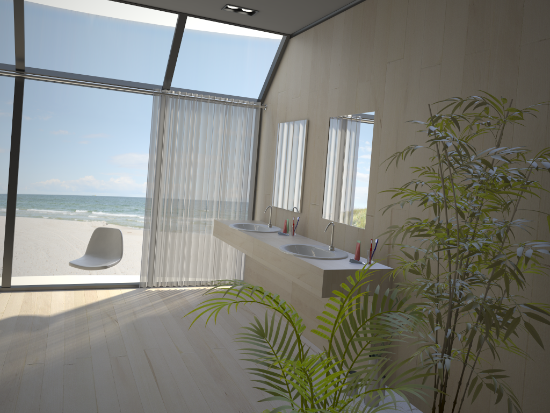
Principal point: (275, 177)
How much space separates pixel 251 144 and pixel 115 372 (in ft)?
9.70

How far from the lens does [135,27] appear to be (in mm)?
14608

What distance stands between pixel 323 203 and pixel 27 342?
8.14 ft

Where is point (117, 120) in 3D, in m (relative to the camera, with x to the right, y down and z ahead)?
(-4.82, -1.75, 14.59)

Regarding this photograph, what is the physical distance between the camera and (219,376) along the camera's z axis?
122 inches

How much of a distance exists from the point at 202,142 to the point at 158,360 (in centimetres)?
250

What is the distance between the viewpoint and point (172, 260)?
199 inches

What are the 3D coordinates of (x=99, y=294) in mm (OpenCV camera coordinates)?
(-1734, 1150, 4701)

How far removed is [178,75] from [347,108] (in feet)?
39.5

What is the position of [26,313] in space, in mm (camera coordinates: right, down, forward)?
(-2084, 1138, 3988)

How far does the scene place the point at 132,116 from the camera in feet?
48.2

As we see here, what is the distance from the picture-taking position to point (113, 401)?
2670 mm

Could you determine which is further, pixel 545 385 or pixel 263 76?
pixel 263 76

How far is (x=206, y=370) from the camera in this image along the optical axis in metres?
3.17

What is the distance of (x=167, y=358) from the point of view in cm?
330

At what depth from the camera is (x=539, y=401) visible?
216cm

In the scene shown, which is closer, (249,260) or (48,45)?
(249,260)

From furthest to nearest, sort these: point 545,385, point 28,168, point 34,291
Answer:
1. point 28,168
2. point 34,291
3. point 545,385

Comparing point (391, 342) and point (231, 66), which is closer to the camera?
point (391, 342)

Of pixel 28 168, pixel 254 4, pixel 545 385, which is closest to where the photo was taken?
pixel 545 385

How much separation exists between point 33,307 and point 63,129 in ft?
36.2

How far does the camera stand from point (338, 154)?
12.8 ft

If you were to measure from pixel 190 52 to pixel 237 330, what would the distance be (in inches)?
490
